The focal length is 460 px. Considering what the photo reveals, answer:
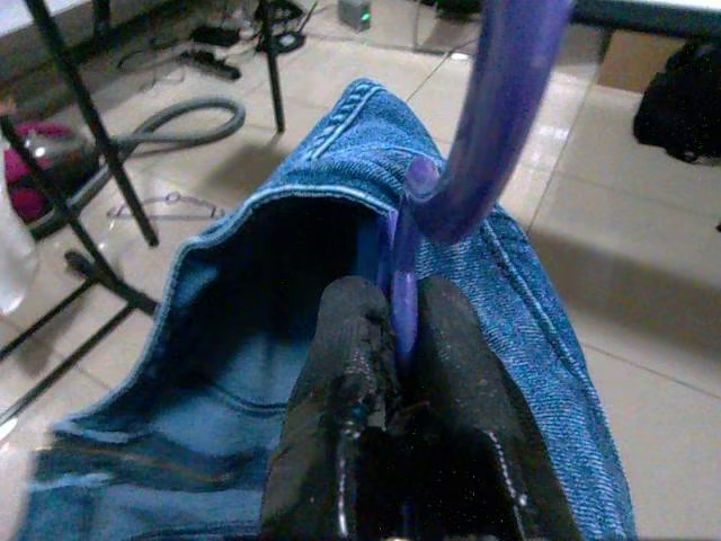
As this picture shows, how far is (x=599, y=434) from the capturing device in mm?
109

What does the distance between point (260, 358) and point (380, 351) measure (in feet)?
0.26

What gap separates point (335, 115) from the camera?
0.478 feet

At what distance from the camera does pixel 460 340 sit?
2.75 inches

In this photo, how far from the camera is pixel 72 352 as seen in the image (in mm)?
915

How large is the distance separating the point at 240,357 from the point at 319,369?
0.08m

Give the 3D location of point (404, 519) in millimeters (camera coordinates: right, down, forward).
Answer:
(6, 34, 61)

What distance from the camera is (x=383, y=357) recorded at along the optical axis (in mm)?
67

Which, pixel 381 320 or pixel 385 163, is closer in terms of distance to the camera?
pixel 381 320

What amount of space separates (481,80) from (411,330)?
0.04 m

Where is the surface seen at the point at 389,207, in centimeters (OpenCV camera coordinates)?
(0.6, -1.3, 9.8)

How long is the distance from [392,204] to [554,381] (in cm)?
6.0

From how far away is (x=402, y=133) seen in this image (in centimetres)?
15.2

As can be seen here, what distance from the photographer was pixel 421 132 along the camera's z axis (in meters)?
0.16

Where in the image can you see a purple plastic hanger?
[492, 125]

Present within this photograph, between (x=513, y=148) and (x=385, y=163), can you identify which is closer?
(x=513, y=148)

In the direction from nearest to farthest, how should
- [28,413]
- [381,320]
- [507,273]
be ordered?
1. [381,320]
2. [507,273]
3. [28,413]

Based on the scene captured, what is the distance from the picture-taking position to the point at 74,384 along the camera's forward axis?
0.88 meters
